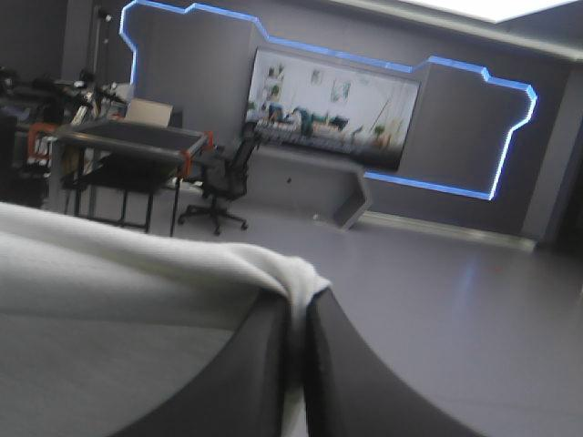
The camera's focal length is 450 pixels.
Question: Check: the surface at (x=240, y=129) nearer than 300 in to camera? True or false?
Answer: True.

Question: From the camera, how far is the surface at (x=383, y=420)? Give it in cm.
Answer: 6.3 cm.

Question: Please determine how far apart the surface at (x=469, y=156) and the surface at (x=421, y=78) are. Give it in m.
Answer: 0.740 m.

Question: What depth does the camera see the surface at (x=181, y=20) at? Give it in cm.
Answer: 320.1 cm.

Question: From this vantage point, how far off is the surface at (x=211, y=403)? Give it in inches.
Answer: 2.6 in.

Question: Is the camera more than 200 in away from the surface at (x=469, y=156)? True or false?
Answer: False.

